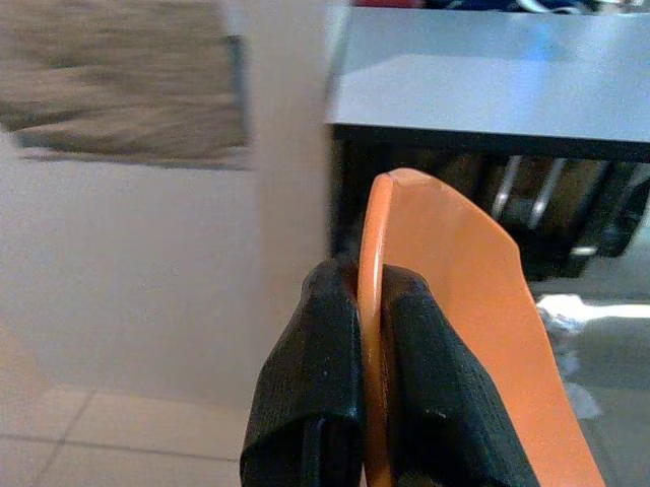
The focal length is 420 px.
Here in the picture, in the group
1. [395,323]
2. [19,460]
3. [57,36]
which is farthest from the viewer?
[19,460]

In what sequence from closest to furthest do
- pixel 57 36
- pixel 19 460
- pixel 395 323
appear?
pixel 395 323 → pixel 57 36 → pixel 19 460

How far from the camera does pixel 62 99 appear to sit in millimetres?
499

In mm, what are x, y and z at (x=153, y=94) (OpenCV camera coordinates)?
(-205, -175, 488)

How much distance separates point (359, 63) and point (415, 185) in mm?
405

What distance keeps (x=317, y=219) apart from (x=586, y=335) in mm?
878

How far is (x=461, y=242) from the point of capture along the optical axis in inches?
6.50

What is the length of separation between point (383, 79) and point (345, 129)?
105mm

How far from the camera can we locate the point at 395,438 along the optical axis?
0.062 meters

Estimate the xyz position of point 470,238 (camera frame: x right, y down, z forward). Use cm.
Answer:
(5.8, -0.2, 16.8)

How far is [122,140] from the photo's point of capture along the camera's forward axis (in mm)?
538

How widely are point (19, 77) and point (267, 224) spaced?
34.1cm

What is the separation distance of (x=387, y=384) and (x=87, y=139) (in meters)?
0.598

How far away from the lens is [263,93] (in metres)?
0.478

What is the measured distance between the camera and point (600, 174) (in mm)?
1063

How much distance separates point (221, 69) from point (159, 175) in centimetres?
18.7

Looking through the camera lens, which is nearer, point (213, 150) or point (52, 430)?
point (213, 150)

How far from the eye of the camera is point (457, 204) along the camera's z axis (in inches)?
5.98

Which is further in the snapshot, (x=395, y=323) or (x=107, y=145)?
(x=107, y=145)

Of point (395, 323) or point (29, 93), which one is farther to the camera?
point (29, 93)

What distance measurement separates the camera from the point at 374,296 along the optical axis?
7.6 cm

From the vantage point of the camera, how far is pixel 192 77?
47.0cm

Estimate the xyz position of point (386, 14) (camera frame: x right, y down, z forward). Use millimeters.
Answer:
(109, -422, 760)
